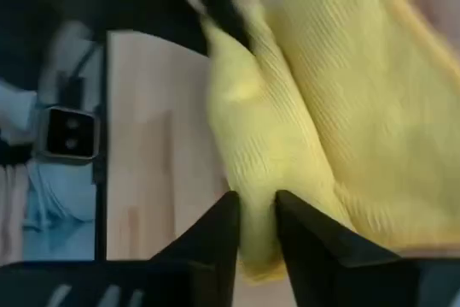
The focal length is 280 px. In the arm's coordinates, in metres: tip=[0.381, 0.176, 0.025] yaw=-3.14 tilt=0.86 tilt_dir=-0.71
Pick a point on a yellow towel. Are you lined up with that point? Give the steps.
Yellow towel: at (357, 120)
Going straight down, the gripper lands at: (257, 202)
Error right in the image ≈ 0.032 m
Error up in the image ≈ 0.032 m
Image right, in the arm's axes = (cos(yaw), sin(yaw)) = (cos(-3.14), sin(-3.14)) = (-1.000, -0.002)
Image up, in the arm's axes = (-sin(yaw), cos(yaw)) = (0.002, -1.000)
Move = error right · image right + error up · image up = 0.032 · (-1.000, -0.002) + 0.032 · (0.002, -1.000) = (-0.032, -0.032) m
New position = tip + move = (0.381, 0.176) + (-0.032, -0.032) = (0.349, 0.144) m
Distance to move = √((-0.032)² + (-0.032)²) = 0.045 m
Lined up (within 0.02 m)? 0.045 ≥ 0.02, so no
